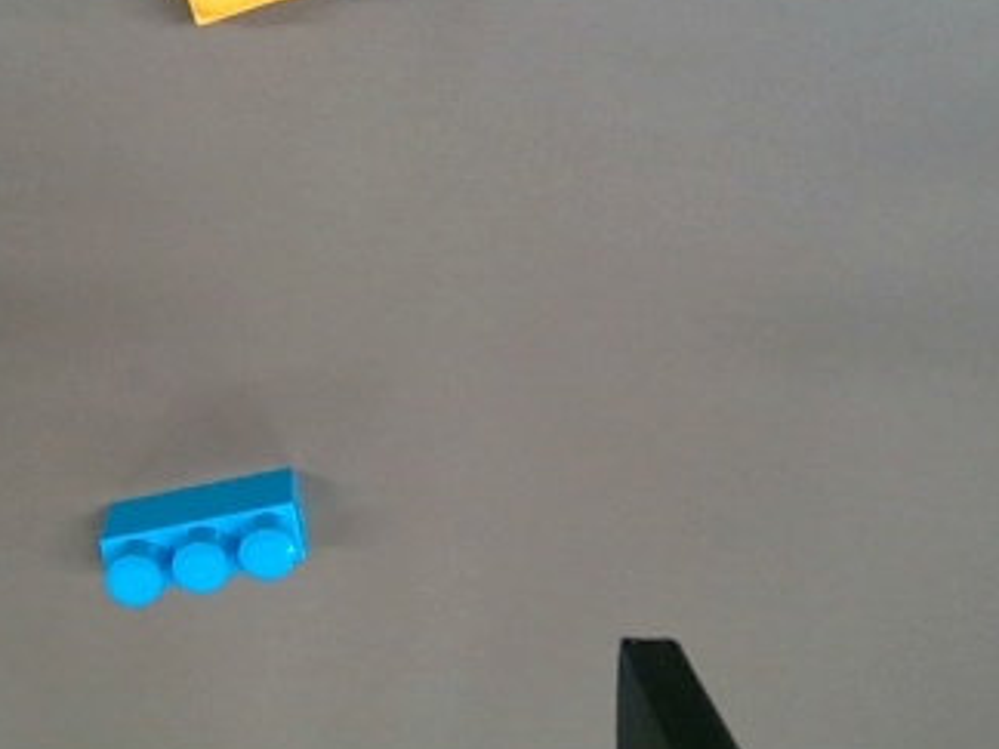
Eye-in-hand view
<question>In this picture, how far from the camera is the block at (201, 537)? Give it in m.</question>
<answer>It's roughly 0.557 m from the lens.</answer>
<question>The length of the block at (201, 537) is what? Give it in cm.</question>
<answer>Probably 9.6 cm.</answer>
